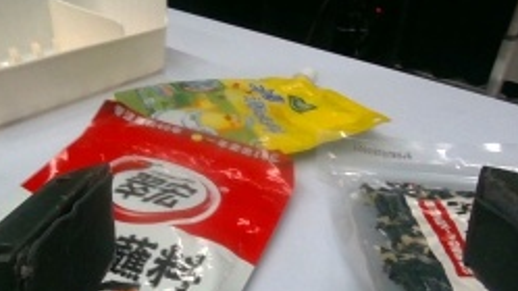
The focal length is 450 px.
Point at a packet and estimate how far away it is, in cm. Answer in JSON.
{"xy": [277, 113], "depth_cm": 38.0}
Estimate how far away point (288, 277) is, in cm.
24.2
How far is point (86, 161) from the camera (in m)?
0.30
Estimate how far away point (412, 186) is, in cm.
29.7
